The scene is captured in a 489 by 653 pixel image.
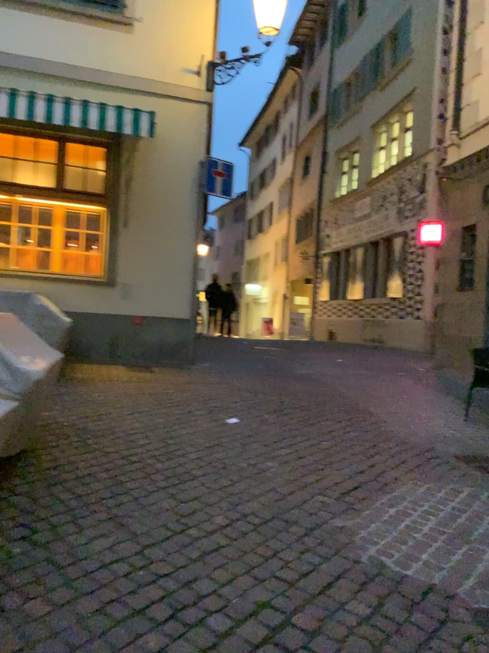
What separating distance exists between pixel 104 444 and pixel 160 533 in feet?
4.47

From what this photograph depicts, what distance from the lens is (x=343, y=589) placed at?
94.5 inches

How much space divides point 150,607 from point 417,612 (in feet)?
3.67

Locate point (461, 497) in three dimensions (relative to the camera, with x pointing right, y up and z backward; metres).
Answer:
(1.48, -1.21, -3.68)

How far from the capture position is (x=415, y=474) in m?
4.07

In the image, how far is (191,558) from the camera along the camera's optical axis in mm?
2527

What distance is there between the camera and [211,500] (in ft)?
10.5

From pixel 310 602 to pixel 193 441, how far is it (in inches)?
83.1

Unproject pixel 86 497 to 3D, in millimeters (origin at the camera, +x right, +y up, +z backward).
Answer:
(-877, -994, -3035)

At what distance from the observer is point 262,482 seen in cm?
358

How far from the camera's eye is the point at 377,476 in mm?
3914

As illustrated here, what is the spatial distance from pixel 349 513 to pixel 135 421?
209cm

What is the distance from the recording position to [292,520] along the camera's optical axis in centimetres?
306

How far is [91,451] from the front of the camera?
3.76 m

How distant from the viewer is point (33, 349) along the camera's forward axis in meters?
3.45

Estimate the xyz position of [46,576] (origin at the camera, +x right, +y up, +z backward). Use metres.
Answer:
(-0.82, -1.06, -2.25)
